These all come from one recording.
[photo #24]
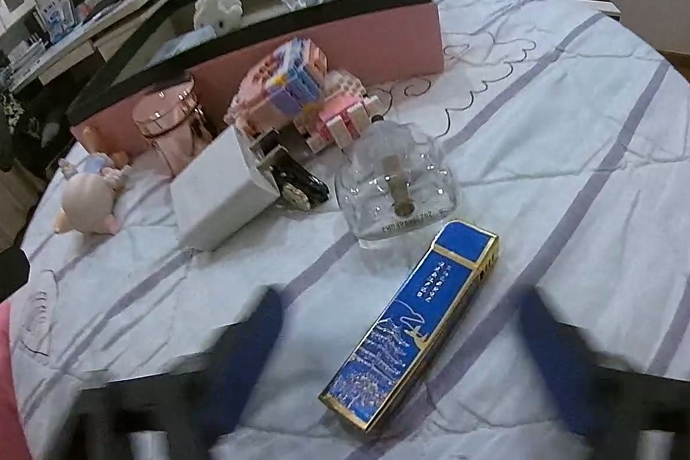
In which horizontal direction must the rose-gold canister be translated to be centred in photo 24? right
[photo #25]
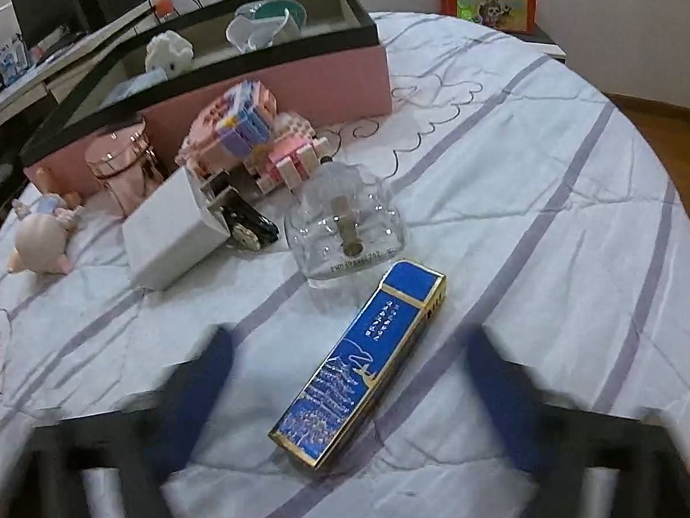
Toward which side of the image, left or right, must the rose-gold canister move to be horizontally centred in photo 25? right
